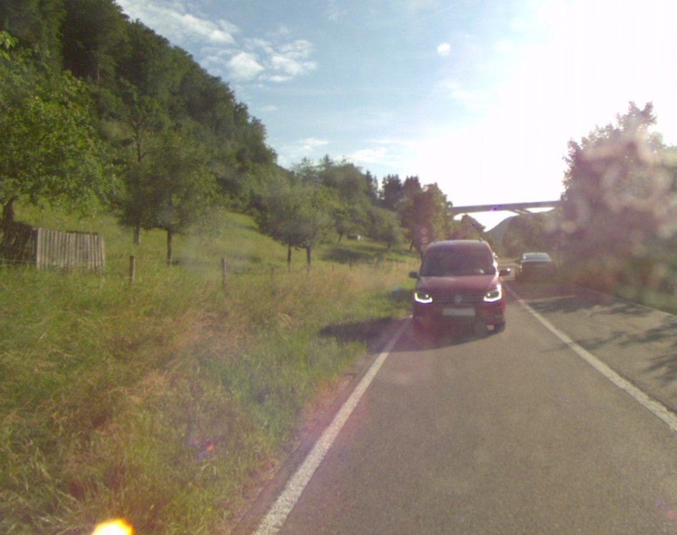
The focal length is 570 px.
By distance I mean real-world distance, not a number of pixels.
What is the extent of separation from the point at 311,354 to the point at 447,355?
213 centimetres

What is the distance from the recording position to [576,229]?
26.9 m

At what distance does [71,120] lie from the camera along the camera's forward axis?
515 inches

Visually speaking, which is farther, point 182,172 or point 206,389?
point 182,172

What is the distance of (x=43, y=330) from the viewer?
7.82 m

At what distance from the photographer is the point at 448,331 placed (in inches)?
465

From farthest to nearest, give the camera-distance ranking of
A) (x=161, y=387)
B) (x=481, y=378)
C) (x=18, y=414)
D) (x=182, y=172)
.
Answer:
(x=182, y=172), (x=481, y=378), (x=161, y=387), (x=18, y=414)

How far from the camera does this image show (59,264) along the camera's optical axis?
13695mm

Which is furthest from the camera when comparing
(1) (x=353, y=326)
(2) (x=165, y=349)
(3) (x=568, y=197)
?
(3) (x=568, y=197)

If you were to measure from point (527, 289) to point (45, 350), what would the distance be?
18.4 m

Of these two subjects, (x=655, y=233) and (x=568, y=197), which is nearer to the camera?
(x=655, y=233)

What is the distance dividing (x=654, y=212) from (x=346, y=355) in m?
15.3

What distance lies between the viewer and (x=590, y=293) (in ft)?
62.7

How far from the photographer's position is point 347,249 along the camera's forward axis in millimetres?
58988

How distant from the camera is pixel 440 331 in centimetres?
1182

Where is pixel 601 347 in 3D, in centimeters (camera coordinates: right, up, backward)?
(441, -133, -897)

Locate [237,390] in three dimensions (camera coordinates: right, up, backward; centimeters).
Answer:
(-104, -137, -669)

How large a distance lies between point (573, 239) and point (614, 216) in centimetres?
659

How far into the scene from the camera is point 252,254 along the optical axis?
39.9m

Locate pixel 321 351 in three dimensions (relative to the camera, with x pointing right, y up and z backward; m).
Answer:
(-0.17, -1.35, -9.47)

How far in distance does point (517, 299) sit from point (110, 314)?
41.9ft

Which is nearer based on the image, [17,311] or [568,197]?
[17,311]

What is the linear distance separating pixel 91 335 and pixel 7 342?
2.75 feet
